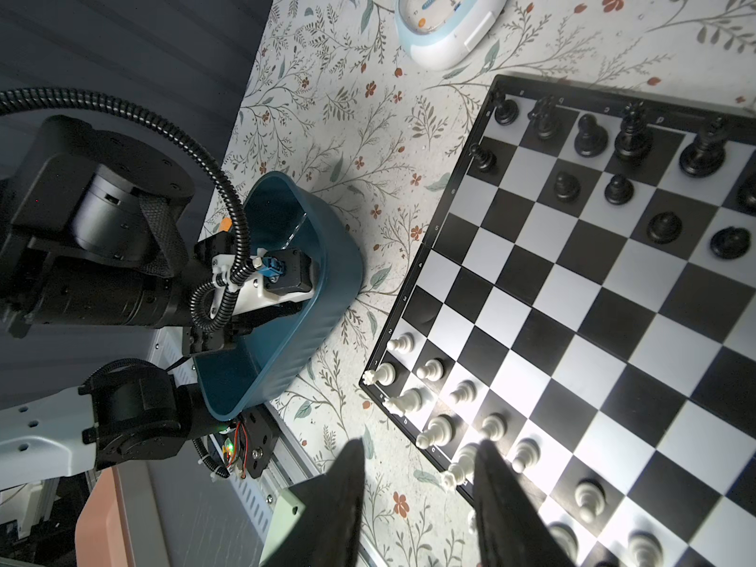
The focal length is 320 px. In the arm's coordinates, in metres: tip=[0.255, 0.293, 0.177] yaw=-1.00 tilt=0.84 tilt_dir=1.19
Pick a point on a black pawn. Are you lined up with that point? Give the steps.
Black pawn: pixel (730, 243)
Where the gripper would land if it went straight down: (535, 389)
Gap right in the image ≈ 0.106 m
Gap up in the image ≈ 0.077 m
Image right, in the arm's axes = (cos(yaw), sin(yaw)) = (cos(-1.00), sin(-1.00)) = (0.540, -0.841)
Image up, in the arm's axes = (-sin(yaw), cos(yaw)) = (0.841, 0.540)
Move = gap right × image right + gap up × image up = 0.106 × (0.540, -0.841) + 0.077 × (0.841, 0.540) = (0.122, -0.048) m
Goal = tip + move = (0.255, 0.293) + (0.122, -0.048) = (0.377, 0.245) m
Distance to move = √(0.122² + (-0.048)²) = 0.131 m
Lined up (within 0.02 m)? 0.131 ≥ 0.02, so no
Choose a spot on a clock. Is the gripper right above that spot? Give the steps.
Clock: pixel (443, 28)
Where the gripper would land if it went straight down: (535, 389)
Gap right in the image ≈ -0.048 m
Gap up in the image ≈ 0.271 m
Image right, in the arm's axes = (cos(yaw), sin(yaw)) = (cos(-1.00), sin(-1.00)) = (0.540, -0.841)
Image up, in the arm's axes = (-sin(yaw), cos(yaw)) = (0.841, 0.540)
Move = gap right × image right + gap up × image up = -0.048 × (0.540, -0.841) + 0.271 × (0.841, 0.540) = (0.202, 0.187) m
Goal = tip + move = (0.255, 0.293) + (0.202, 0.187) = (0.457, 0.480) m
Distance to move = √(0.202² + 0.187²) = 0.275 m
Lined up (within 0.02 m)? 0.275 ≥ 0.02, so no
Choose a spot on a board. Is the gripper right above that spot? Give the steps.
Board: pixel (689, 374)
Where the gripper would land if it went straight down: (535, 389)
Gap right in the image ≈ 0.084 m
Gap up in the image ≈ 0.013 m
Image right, in the arm's axes = (cos(yaw), sin(yaw)) = (cos(-1.00), sin(-1.00)) = (0.540, -0.841)
Image up, in the arm's axes = (-sin(yaw), cos(yaw)) = (0.841, 0.540)
Move = gap right × image right + gap up × image up = 0.084 × (0.540, -0.841) + 0.013 × (0.841, 0.540) = (0.056, -0.064) m
Goal = tip + move = (0.255, 0.293) + (0.056, -0.064) = (0.311, 0.229) m
Distance to move = √(0.056² + (-0.064)²) = 0.085 m
Lined up (within 0.02 m)? 0.085 ≥ 0.02, so no
